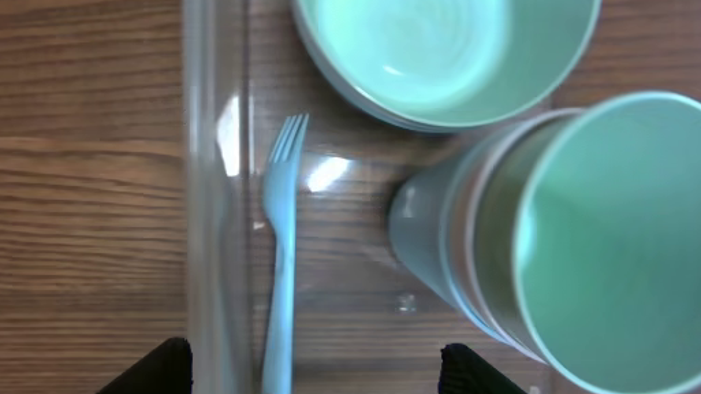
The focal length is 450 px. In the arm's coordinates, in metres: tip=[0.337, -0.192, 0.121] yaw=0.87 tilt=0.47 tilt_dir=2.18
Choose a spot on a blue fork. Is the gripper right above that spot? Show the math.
Blue fork: at (283, 162)
Going straight down, the gripper lands at: (285, 270)
Offset right in the image ≈ -0.002 m
Offset up in the image ≈ 0.053 m
Image right, in the arm's axes = (cos(yaw), sin(yaw)) = (cos(0.87), sin(0.87)) = (0.645, 0.764)
Image up, in the arm's axes = (-sin(yaw), cos(yaw)) = (-0.764, 0.645)
Move = offset right × image right + offset up × image up = -0.002 × (0.645, 0.764) + 0.053 × (-0.764, 0.645) = (-0.042, 0.033) m
Goal = tip + move = (0.337, -0.192) + (-0.042, 0.033) = (0.295, -0.159) m
Length of the move = √((-0.042)² + 0.033²) = 0.053 m
Lined up (within 0.02 m)? 0.053 ≥ 0.02, so no
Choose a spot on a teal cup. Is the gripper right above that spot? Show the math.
Teal cup: at (447, 36)
Going straight down, the gripper lands at: (285, 270)
Offset right in the image ≈ 0.073 m
Offset up in the image ≈ 0.112 m
Image right, in the arm's axes = (cos(yaw), sin(yaw)) = (cos(0.87), sin(0.87)) = (0.645, 0.764)
Image up, in the arm's axes = (-sin(yaw), cos(yaw)) = (-0.764, 0.645)
Move = offset right × image right + offset up × image up = 0.073 × (0.645, 0.764) + 0.112 × (-0.764, 0.645) = (-0.038, 0.128) m
Goal = tip + move = (0.337, -0.192) + (-0.038, 0.128) = (0.299, -0.064) m
Length of the move = √((-0.038)² + 0.128²) = 0.134 m
Lined up (within 0.02 m)? 0.134 ≥ 0.02, so no
